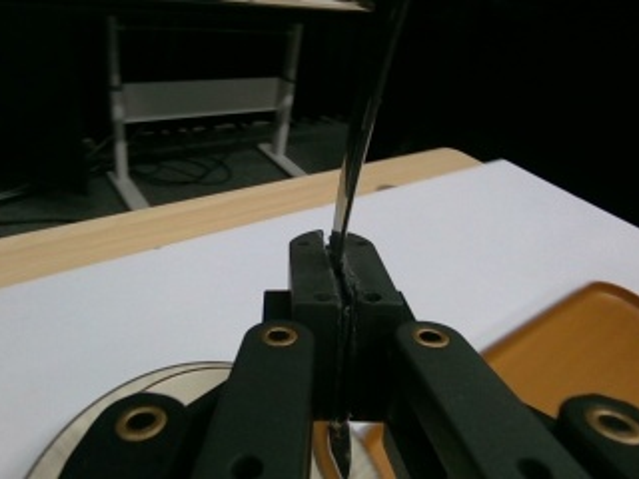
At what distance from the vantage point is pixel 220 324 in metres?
0.339

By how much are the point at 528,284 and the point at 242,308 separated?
0.988 ft

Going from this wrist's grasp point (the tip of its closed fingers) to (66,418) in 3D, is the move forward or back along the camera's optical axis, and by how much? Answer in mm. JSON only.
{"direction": "forward", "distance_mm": 140}

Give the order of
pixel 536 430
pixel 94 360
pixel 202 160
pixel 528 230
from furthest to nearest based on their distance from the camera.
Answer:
pixel 202 160
pixel 528 230
pixel 94 360
pixel 536 430

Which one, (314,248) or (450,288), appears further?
(450,288)

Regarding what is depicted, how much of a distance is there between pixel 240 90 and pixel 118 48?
46.5 cm

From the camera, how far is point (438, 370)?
6.4 cm

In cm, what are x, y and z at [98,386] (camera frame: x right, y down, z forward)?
(-14.6, 9.7, 27.6)

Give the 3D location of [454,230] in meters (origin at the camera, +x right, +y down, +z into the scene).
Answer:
(0.158, -0.011, 0.524)

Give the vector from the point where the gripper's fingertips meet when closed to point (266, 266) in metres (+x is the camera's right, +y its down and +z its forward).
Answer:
(-0.052, 0.018, 0.290)

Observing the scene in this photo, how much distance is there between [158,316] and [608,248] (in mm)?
539

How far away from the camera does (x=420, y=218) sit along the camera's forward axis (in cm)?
53.0

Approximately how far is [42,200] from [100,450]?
1.702 m

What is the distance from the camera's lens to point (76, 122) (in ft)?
4.022

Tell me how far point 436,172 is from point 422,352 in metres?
0.649

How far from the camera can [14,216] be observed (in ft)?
4.464

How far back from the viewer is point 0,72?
3.661 ft

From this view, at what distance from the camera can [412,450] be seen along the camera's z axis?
67 mm

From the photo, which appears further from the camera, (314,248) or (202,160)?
(202,160)

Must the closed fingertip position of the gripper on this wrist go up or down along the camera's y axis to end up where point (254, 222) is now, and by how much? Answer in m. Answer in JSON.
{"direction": "up", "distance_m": 0.027}

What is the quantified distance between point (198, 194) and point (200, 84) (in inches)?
16.37

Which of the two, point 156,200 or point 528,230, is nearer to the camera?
point 528,230

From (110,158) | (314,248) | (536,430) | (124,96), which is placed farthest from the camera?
(110,158)

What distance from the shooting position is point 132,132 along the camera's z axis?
1848 mm

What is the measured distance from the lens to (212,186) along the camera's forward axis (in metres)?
1.714

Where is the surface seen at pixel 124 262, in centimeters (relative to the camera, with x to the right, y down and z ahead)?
(-17.0, 2.0, 36.8)

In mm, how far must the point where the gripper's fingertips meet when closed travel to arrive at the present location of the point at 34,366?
263
